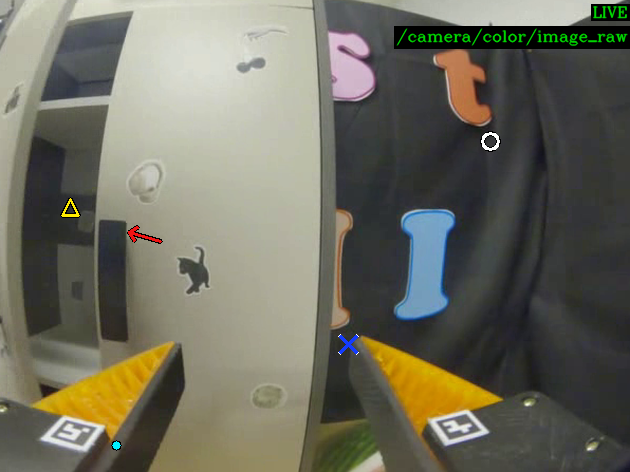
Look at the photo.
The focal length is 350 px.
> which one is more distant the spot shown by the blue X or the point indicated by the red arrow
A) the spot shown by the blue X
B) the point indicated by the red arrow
A
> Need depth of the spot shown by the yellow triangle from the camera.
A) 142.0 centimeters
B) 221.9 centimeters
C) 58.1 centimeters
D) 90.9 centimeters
C
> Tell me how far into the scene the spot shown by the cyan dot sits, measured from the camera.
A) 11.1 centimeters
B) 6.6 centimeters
B
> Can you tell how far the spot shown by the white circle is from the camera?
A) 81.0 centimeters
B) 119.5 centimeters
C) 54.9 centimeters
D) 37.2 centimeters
A
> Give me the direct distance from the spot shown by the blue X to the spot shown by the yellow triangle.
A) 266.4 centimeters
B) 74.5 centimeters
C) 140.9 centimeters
B
